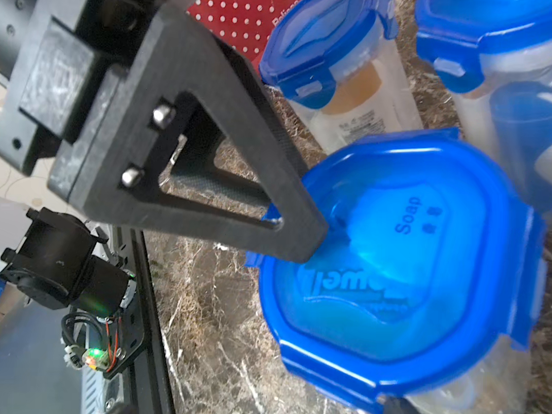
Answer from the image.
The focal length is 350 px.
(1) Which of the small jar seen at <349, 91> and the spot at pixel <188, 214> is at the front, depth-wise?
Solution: the spot at pixel <188, 214>
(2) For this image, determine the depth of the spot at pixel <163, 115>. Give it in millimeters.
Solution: about 100 mm
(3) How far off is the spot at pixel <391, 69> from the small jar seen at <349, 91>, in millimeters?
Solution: about 33 mm
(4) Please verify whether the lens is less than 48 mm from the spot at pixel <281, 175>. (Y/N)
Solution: N
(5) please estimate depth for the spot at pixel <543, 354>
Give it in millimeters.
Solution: about 192 mm
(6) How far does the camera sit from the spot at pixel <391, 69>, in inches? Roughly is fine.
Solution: about 9 in
